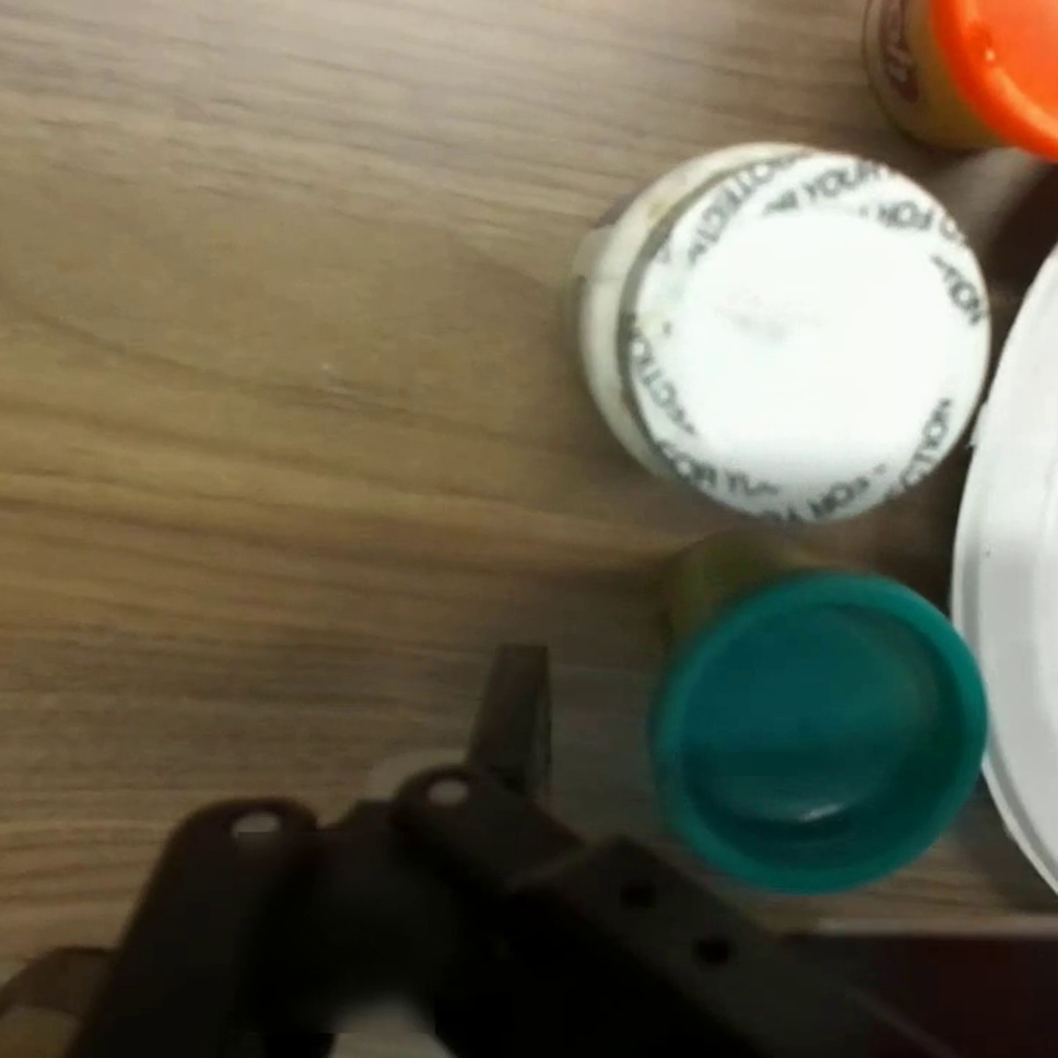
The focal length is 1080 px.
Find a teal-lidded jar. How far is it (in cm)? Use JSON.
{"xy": [816, 732], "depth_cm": 16.3}
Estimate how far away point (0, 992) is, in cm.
20.1
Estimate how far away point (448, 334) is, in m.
0.191
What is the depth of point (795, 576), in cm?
15.3
